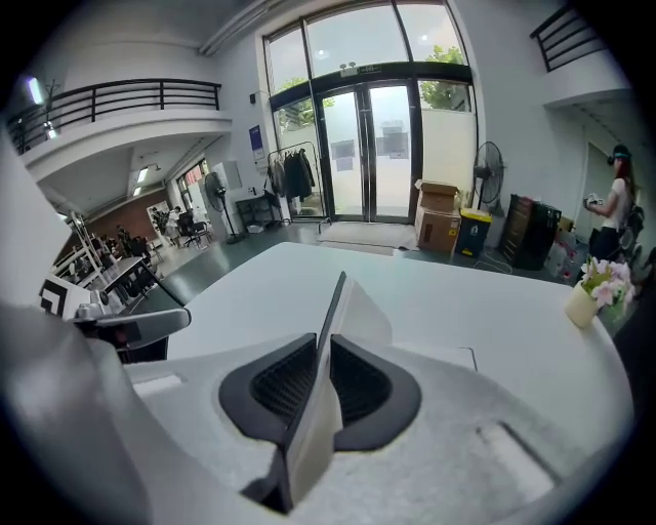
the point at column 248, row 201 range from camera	2.95 m
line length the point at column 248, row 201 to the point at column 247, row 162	0.81 m
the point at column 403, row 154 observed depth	1.95 m
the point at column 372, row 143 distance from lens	2.03 m
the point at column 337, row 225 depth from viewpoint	2.79 m
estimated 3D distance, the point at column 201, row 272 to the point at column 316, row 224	2.22 m
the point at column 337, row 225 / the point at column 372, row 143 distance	1.49 m
